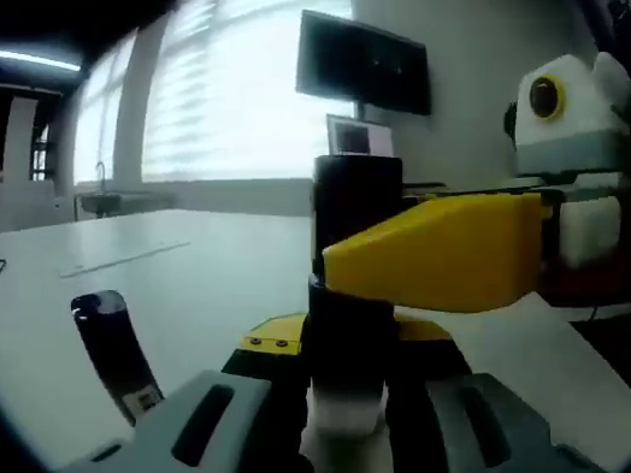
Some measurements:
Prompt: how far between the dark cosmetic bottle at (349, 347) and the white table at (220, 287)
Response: 246 millimeters

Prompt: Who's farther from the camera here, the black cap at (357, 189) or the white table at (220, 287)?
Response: the white table

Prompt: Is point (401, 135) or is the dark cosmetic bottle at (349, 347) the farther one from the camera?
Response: point (401, 135)

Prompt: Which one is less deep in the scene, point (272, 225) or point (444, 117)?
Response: point (272, 225)

